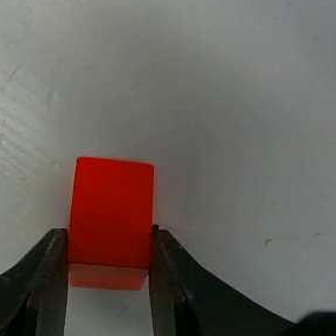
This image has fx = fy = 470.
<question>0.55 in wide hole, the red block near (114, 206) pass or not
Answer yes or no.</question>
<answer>No</answer>
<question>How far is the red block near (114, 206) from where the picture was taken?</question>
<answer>The camera is 13.8 cm from the red block near (114, 206).</answer>
